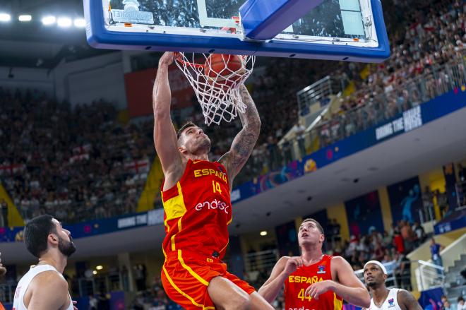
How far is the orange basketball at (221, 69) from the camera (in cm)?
614.5
